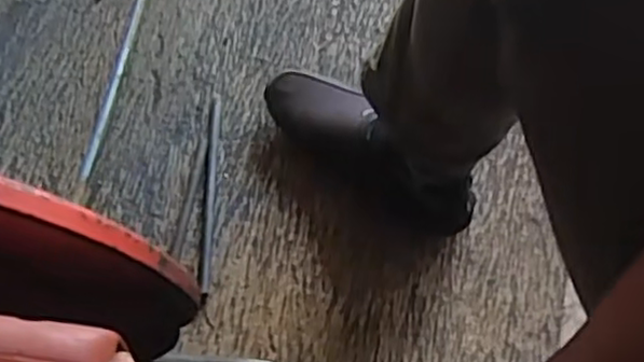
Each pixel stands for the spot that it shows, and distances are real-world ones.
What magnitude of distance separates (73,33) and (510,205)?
0.584 meters

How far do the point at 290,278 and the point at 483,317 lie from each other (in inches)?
8.06

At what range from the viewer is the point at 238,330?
71.7cm

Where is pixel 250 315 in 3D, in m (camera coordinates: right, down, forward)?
(-0.073, 0.138, 0.726)

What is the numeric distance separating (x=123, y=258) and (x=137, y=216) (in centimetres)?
43.7

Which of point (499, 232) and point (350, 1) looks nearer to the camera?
point (499, 232)

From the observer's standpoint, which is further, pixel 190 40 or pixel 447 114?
pixel 190 40

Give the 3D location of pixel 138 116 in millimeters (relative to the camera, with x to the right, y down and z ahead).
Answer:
(-219, -77, 833)

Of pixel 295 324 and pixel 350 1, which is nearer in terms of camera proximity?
pixel 295 324

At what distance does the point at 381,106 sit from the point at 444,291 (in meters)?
0.222

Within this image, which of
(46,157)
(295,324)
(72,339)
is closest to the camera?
(72,339)

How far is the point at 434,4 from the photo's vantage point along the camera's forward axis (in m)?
0.484

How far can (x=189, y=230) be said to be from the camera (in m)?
0.766

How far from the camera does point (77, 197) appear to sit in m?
0.782

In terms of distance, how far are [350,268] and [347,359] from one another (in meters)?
0.098

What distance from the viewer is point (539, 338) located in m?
0.735

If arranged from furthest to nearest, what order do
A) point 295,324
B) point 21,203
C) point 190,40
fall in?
1. point 190,40
2. point 295,324
3. point 21,203

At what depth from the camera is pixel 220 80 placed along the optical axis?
0.862 metres

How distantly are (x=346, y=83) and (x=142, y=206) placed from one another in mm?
287

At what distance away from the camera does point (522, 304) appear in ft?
2.462

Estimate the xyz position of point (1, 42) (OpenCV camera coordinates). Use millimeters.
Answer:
(-412, -178, 887)

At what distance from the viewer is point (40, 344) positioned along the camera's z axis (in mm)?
229

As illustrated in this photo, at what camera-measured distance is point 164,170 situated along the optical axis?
2.618ft
